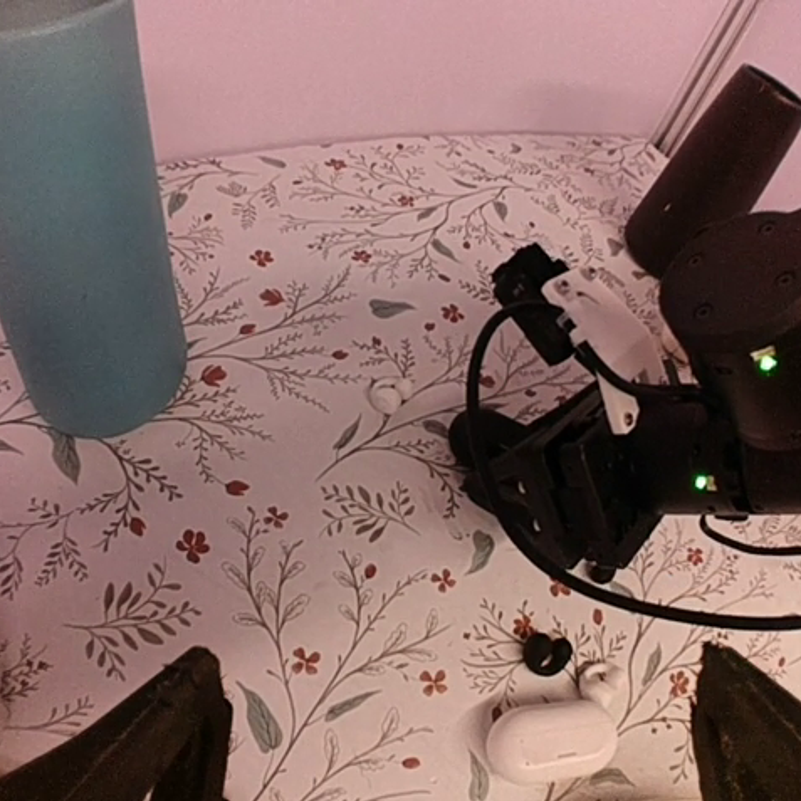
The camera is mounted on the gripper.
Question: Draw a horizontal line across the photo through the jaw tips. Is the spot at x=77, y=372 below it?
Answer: no

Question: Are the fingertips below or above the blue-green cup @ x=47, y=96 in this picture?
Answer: below

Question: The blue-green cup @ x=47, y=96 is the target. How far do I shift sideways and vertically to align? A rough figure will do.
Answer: left 131 millimeters, up 116 millimeters

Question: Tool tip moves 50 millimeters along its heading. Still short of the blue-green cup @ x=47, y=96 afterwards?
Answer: yes

